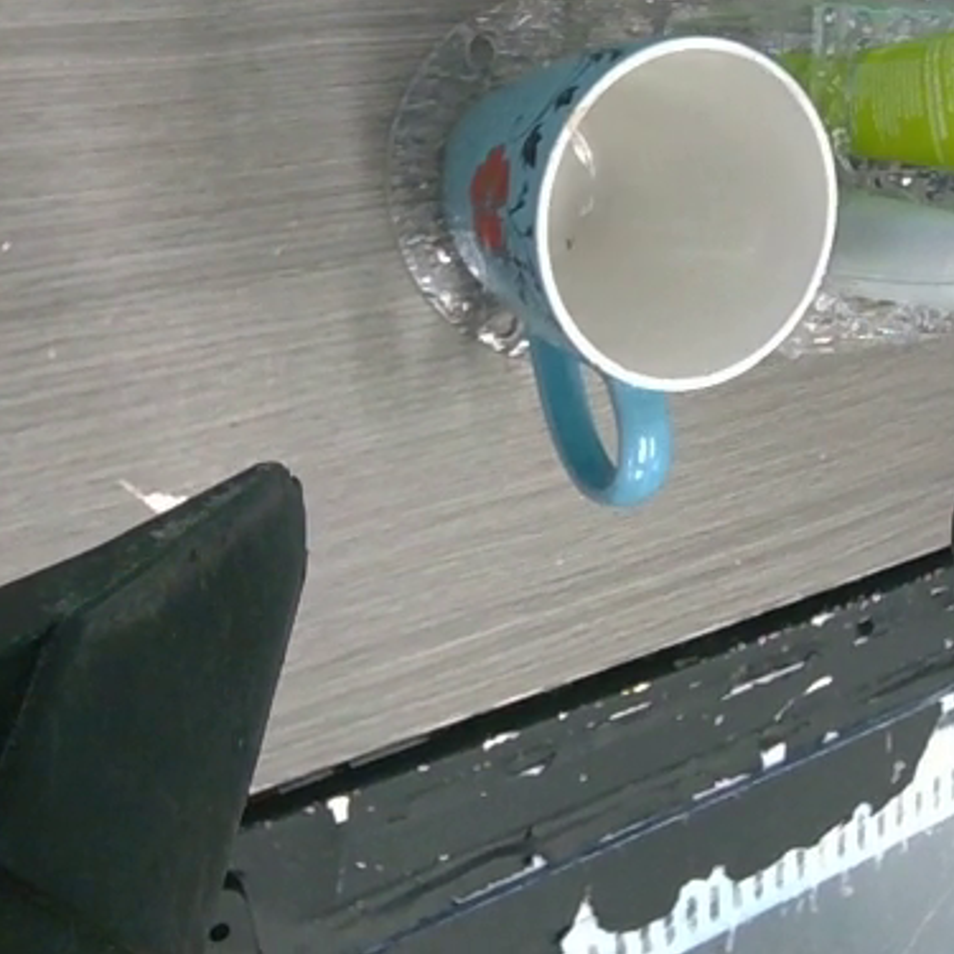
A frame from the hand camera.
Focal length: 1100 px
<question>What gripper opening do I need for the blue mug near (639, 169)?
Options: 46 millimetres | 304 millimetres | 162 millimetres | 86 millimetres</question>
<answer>86 millimetres</answer>
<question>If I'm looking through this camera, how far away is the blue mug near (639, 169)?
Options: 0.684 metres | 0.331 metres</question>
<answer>0.331 metres</answer>
